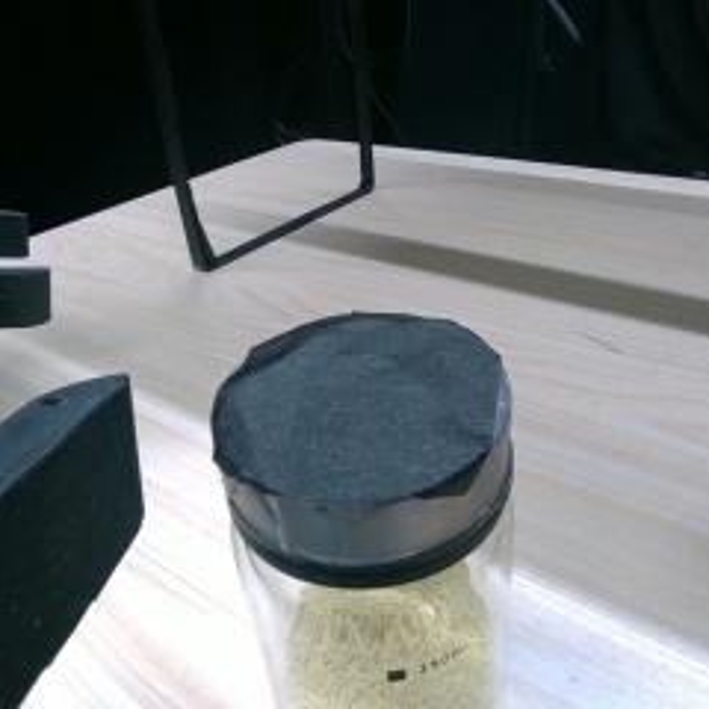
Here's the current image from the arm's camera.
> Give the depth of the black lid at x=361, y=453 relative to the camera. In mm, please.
About 105 millimeters.
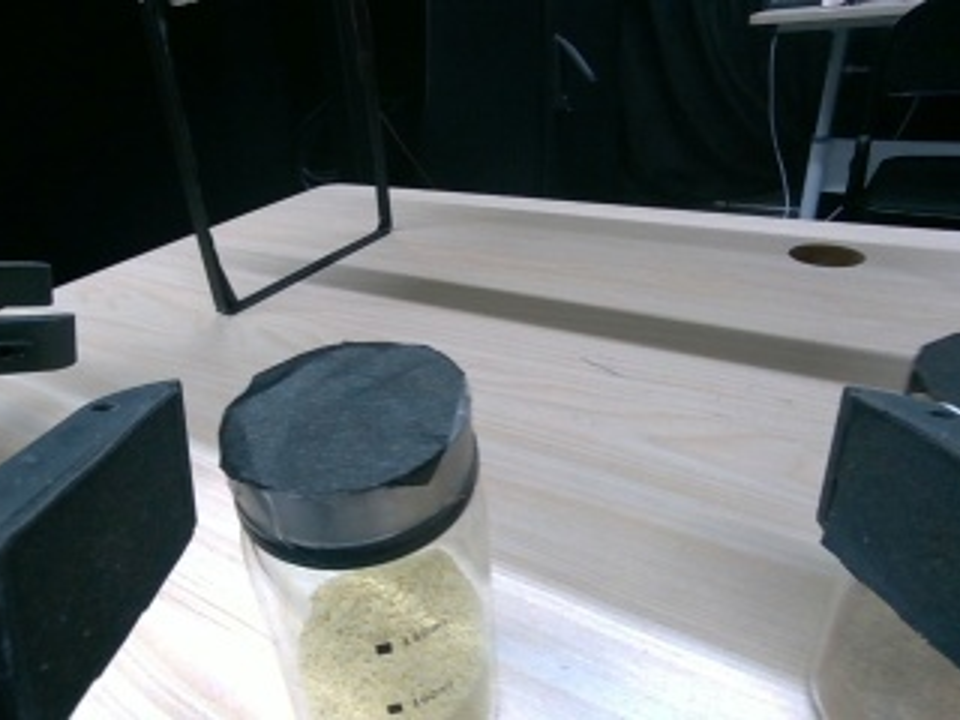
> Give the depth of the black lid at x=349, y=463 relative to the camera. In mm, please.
About 126 millimeters.
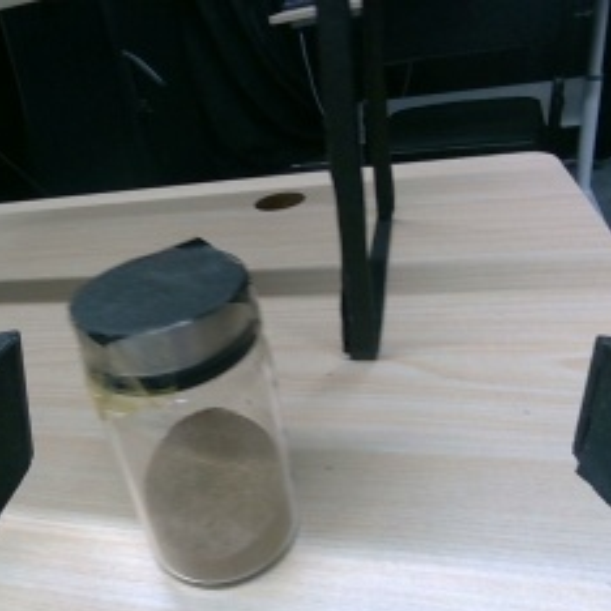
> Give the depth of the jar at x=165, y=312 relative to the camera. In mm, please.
About 154 millimeters.
